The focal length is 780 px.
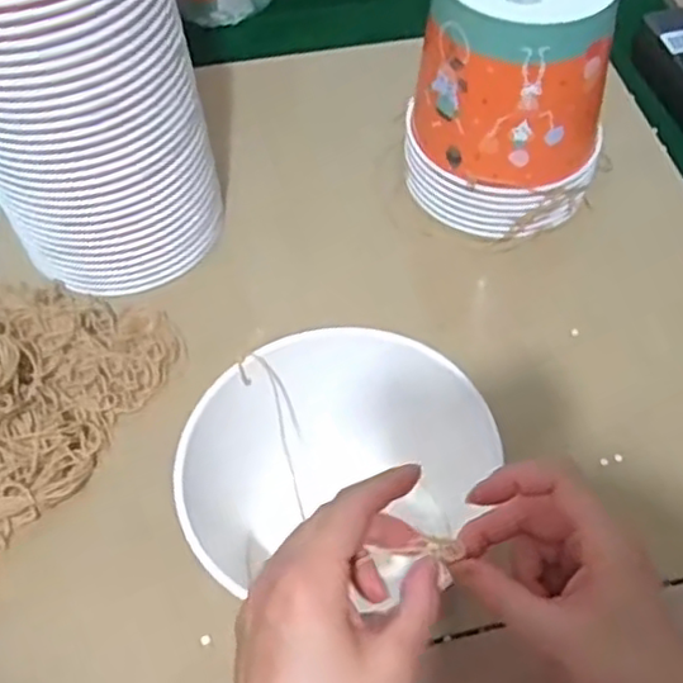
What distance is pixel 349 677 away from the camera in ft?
0.899

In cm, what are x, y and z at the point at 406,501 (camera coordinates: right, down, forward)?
(4.4, 10.6, 50.8)

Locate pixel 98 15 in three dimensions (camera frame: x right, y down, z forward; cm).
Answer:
(-14.1, -19.1, 48.7)

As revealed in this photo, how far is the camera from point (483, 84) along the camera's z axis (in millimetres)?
563

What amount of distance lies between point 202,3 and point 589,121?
443mm

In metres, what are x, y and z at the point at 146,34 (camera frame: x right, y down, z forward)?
(-0.121, -0.192, 0.517)

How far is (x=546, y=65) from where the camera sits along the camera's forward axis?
53.8cm

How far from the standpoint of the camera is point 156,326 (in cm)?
61.3

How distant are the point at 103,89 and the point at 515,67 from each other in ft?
0.898

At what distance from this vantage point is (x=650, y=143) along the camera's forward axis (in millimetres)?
704

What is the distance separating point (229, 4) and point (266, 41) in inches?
2.00

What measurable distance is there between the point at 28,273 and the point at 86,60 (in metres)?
0.210

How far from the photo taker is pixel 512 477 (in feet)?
1.079

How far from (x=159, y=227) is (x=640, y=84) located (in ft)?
1.639

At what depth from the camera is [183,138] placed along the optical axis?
1.914 feet

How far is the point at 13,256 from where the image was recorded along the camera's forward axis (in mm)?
661

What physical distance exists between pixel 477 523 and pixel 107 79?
368 millimetres

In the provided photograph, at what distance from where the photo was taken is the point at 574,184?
630mm

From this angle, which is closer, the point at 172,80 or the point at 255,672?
the point at 255,672
